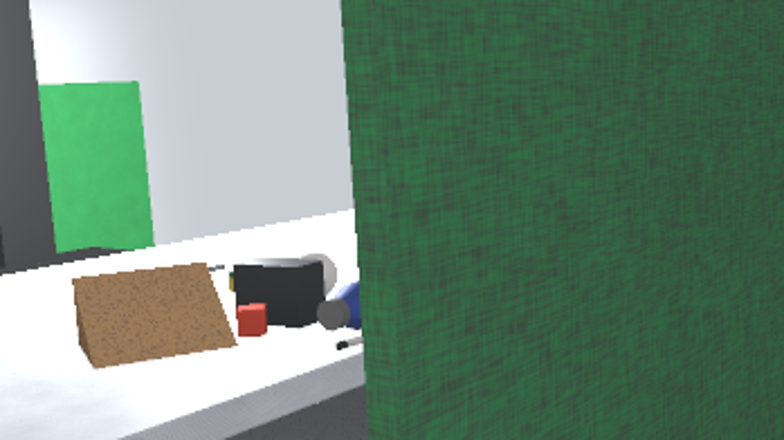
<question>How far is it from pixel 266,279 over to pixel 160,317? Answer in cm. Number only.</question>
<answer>12</answer>
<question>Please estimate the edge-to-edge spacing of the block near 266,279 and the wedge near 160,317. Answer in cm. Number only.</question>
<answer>3</answer>
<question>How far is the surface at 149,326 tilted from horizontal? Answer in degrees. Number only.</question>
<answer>32</answer>
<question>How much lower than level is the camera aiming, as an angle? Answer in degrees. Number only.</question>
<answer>7</answer>
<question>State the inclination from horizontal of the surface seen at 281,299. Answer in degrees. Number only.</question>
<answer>90</answer>
